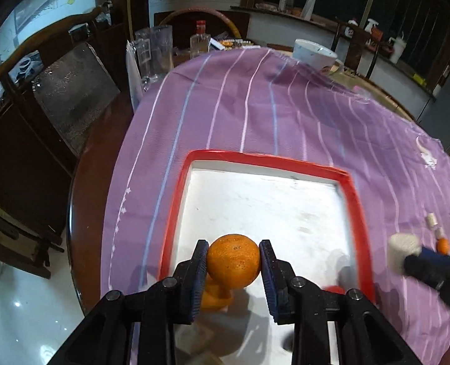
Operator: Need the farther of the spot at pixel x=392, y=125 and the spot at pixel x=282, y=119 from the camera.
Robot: spot at pixel x=392, y=125
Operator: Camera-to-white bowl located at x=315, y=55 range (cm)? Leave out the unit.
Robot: 30.3
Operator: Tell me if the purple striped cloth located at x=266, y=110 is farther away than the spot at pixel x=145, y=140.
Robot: Yes.
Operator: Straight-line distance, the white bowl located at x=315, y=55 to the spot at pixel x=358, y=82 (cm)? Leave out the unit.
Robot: 47.0
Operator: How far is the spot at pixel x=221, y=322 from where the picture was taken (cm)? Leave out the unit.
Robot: 14.0
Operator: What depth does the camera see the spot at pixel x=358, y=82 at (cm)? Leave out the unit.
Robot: 56.9
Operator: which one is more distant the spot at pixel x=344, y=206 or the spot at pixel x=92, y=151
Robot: spot at pixel x=92, y=151
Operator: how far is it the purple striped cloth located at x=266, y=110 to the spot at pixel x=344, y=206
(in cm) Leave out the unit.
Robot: 17.4
